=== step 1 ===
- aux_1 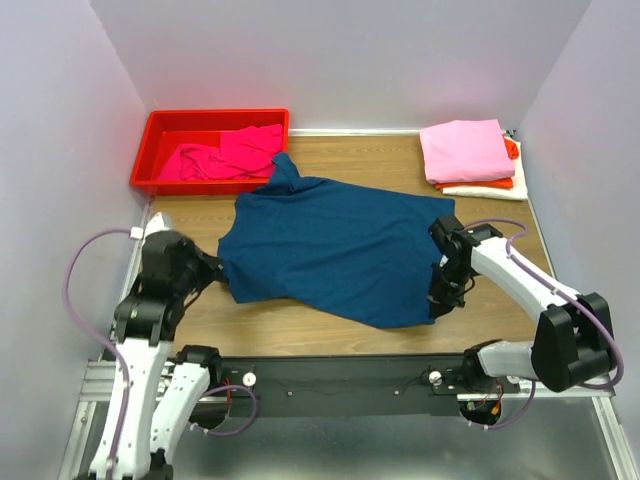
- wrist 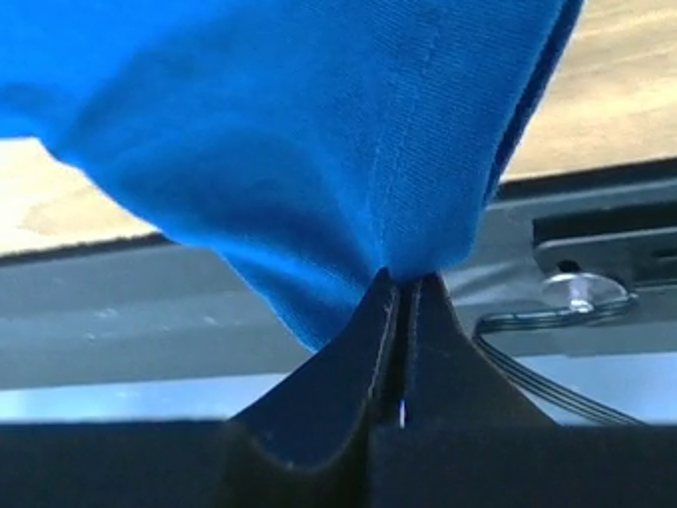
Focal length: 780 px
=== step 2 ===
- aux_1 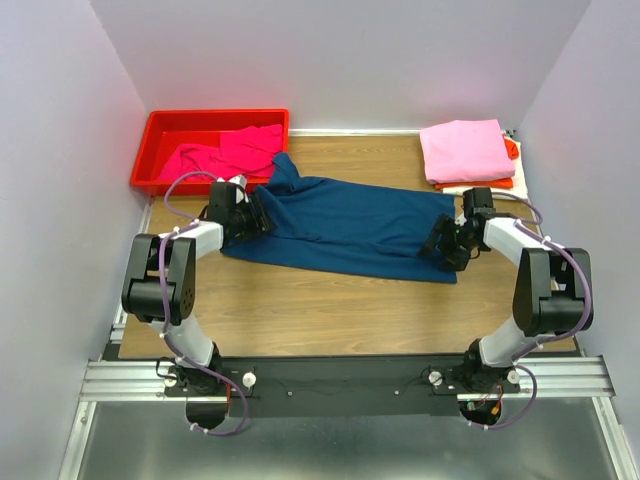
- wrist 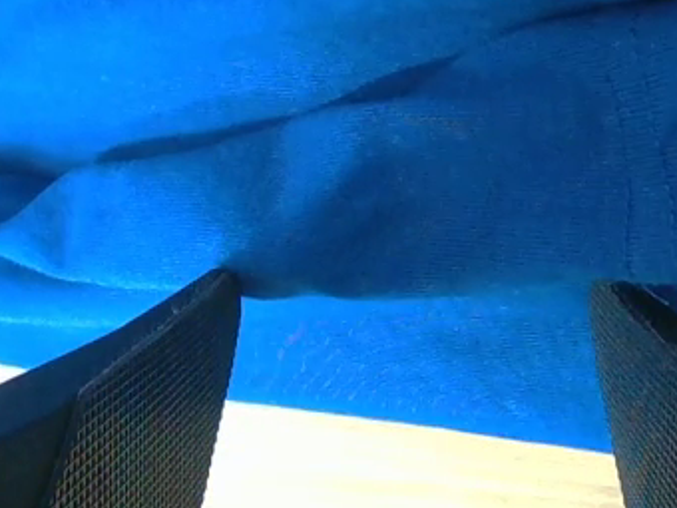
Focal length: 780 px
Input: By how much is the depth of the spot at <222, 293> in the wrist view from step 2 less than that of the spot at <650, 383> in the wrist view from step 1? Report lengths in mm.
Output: 199 mm.
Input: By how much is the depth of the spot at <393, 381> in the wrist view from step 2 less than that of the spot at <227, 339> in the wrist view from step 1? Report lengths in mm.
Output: 185 mm.
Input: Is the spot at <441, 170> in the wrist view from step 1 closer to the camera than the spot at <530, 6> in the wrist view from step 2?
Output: No.
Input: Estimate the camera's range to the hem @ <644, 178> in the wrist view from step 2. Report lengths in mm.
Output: 115 mm.
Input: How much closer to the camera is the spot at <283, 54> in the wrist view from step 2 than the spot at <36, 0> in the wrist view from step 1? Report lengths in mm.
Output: 33 mm.
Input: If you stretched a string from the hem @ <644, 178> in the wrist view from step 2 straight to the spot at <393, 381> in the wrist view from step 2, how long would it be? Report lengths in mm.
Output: 84 mm.
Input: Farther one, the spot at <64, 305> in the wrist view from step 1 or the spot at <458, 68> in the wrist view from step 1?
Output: The spot at <64, 305> in the wrist view from step 1.
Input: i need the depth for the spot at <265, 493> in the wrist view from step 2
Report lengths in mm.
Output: 299 mm.
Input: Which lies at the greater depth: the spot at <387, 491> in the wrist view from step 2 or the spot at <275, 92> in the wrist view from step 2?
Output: The spot at <387, 491> in the wrist view from step 2.
